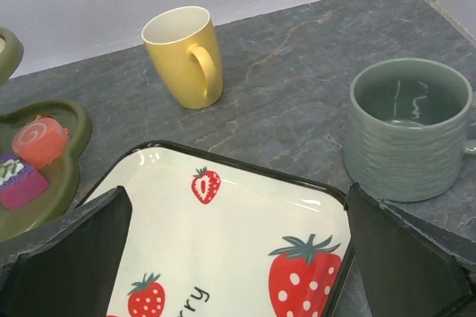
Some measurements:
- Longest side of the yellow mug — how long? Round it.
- 12 cm
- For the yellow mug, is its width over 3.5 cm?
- yes
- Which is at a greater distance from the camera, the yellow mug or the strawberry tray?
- the yellow mug
